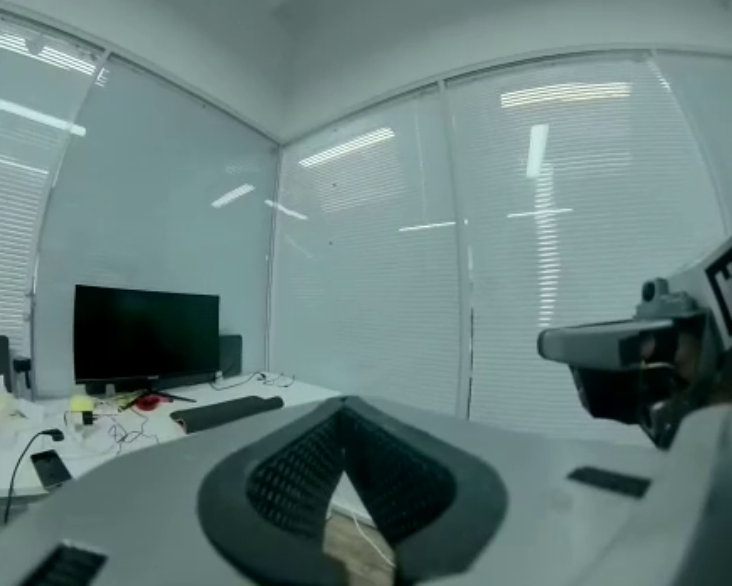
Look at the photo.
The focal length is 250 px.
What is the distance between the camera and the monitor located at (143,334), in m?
about 0.782 m
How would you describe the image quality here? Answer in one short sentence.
The picture is a little soft, with a cool greenish tint and wide-angle distortion.
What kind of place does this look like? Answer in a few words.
An office with glass walls
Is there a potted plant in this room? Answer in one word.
No
